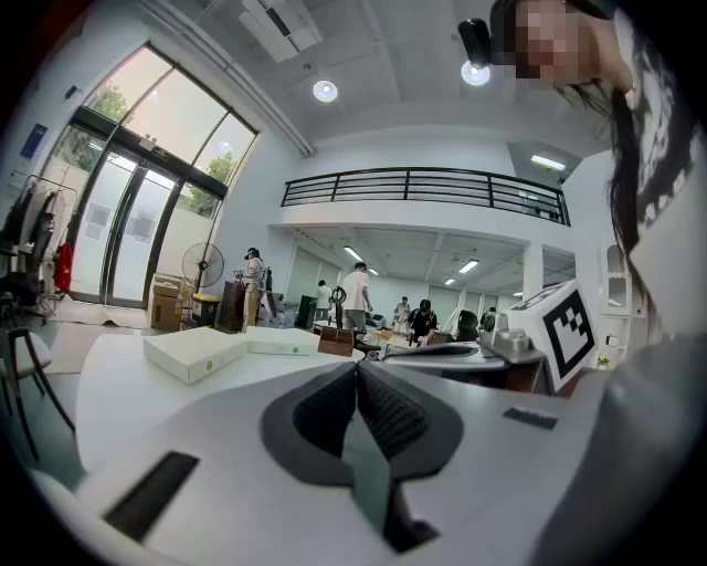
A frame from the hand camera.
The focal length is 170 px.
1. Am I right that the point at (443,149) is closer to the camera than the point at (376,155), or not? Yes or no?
Yes
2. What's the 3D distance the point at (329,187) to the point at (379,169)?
Somewhere around 1.14 m.
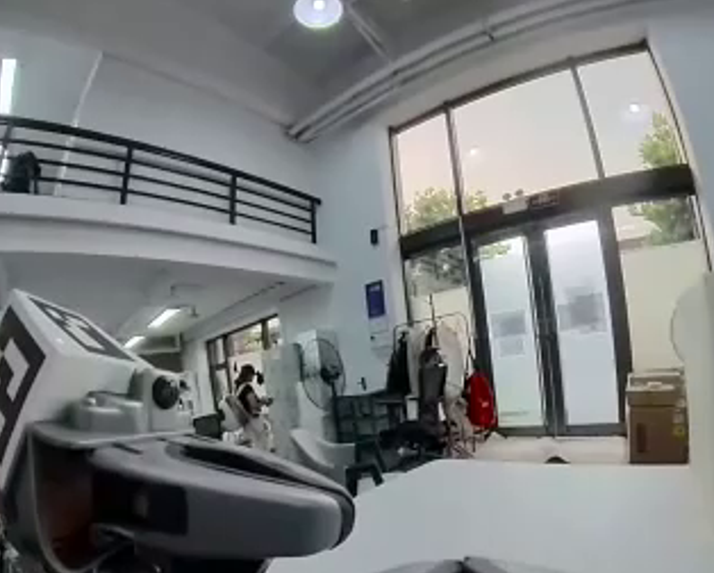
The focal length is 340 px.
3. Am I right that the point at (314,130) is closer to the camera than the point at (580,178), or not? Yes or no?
No
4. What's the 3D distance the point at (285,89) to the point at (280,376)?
Somewhere around 4.22 m.
